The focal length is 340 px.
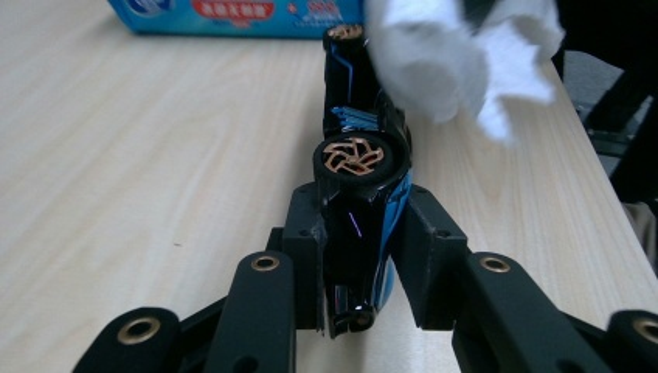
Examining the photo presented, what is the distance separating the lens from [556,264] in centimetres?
15.4

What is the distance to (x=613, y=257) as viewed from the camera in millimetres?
158

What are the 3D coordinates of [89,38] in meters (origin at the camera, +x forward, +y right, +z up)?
(0.271, -0.195, 0.121)

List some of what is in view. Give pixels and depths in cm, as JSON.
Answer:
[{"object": "wipe", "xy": [443, 53], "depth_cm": 9.1}]

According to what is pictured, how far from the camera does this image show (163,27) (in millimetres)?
266

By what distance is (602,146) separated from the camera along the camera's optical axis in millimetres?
1136

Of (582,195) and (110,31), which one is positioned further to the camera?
(110,31)

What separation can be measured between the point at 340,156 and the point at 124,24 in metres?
0.295

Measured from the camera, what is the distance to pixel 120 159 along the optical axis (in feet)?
0.617

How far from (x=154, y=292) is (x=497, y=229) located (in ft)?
0.525

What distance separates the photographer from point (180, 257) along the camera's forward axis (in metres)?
0.151

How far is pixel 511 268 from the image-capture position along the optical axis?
68 millimetres

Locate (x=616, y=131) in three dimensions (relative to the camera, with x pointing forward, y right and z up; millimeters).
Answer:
(1156, 995, 192)

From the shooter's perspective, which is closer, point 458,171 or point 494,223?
point 494,223

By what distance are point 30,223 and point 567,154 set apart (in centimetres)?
29.3

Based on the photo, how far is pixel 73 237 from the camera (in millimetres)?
156

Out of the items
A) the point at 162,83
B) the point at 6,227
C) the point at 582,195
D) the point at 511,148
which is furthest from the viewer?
the point at 162,83

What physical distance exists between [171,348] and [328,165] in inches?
2.10
